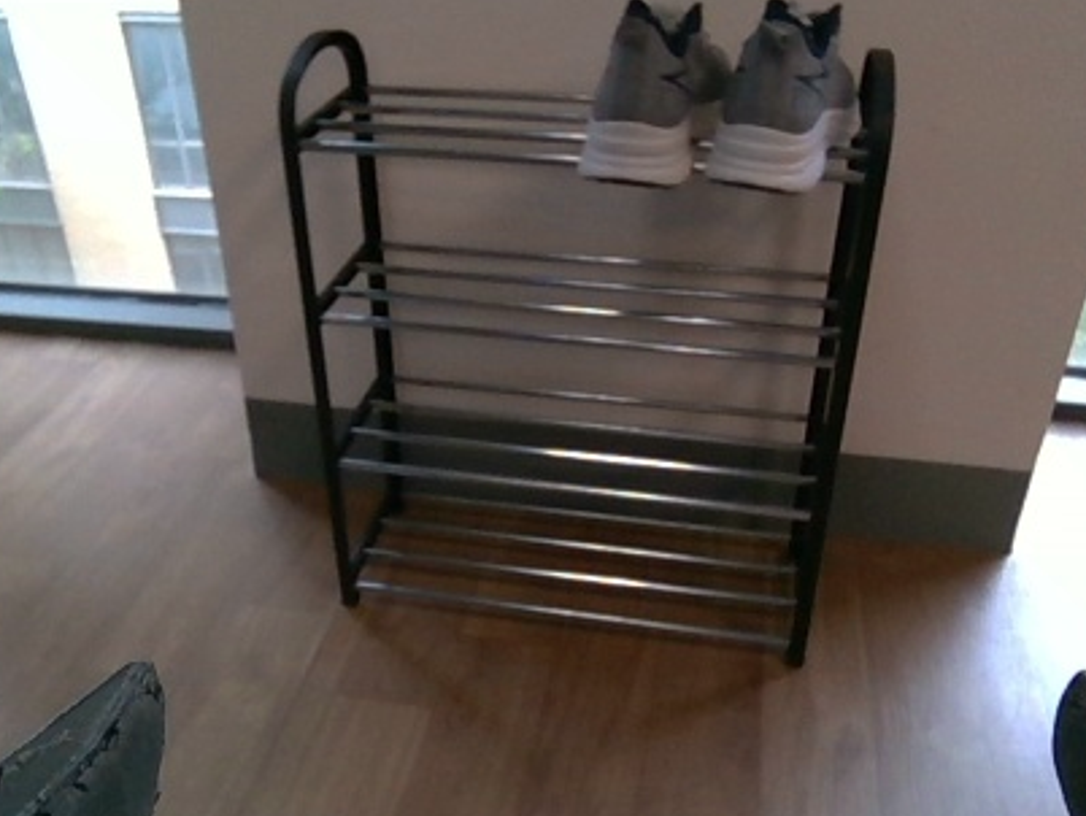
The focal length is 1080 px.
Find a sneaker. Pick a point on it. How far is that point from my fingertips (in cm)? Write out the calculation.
Where the fingertips would meet: at (606, 700), depth ≈ 10.0 cm
Sneaker: at (657, 101), depth ≈ 77.0 cm
Ahead = object depth - fingertip depth = 77.0 - 10.0 = 67.0 cm
Right of the fingertips ≈ 8.9 cm
Down from the fingertips ≈ -27.9 cm
Distance = sqrt(ahead^2 + right^2 + down^2) = sqrt(67.0^2 + 8.9^2 + (-27.9)^2) = 73.1 cm
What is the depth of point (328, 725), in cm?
95.0
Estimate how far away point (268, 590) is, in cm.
110.8
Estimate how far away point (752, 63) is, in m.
0.76
